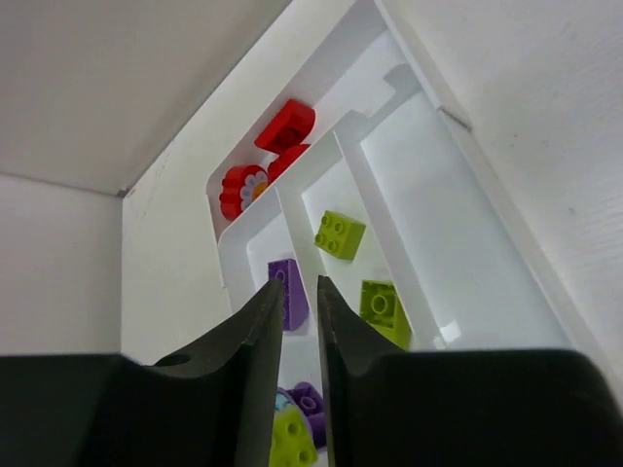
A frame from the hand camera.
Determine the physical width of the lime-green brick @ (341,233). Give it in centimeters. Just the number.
3.5
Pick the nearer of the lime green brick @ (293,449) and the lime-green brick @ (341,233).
lime green brick
